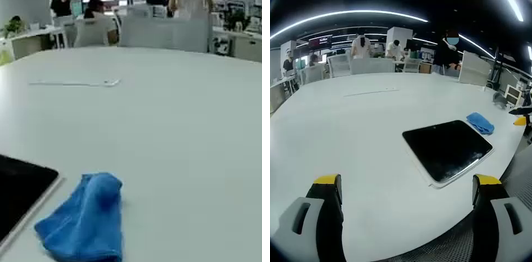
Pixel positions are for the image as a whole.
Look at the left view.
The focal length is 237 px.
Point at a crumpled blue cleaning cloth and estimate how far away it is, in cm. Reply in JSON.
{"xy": [83, 218], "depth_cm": 22.0}
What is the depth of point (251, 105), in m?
0.46
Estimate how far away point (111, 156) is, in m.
0.33
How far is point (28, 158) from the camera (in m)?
0.34
